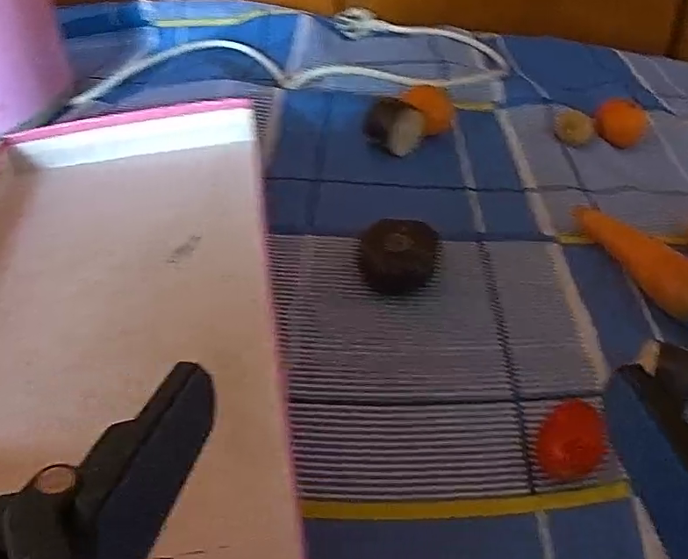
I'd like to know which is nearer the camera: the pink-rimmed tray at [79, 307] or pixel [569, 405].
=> pixel [569, 405]
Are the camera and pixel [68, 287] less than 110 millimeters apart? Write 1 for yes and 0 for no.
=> 0
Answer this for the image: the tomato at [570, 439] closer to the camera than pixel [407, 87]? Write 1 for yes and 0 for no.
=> 1
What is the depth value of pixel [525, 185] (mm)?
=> 321
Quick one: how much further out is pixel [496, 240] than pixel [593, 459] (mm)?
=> 113
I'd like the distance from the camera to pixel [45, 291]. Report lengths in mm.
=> 251
